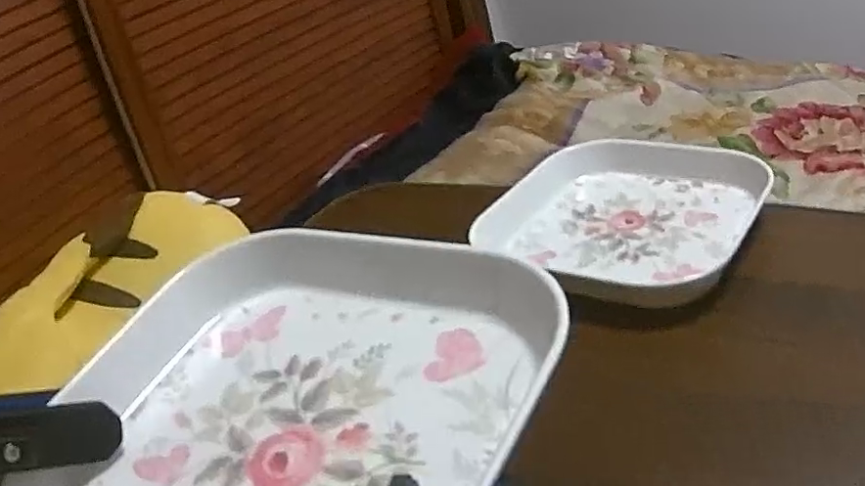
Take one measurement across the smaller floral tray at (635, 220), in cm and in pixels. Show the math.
Actual size ≈ 14.7 cm
Edges: (493, 204), (745, 235)
Size in the image = sqrt((745 - 493)^2 + (235 - 204)^2) = 254 px
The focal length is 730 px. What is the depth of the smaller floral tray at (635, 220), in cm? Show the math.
Distance = focal length * actual size / size in the image = 730 * 14.7 / 254 = 42.2 cm
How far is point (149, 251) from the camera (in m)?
0.755
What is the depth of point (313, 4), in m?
1.071
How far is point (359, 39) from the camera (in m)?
1.176
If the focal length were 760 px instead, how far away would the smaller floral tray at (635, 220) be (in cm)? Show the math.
Distance = focal length * actual size / size in the image = 760 * 14.7 / 254 = 44.0 cm
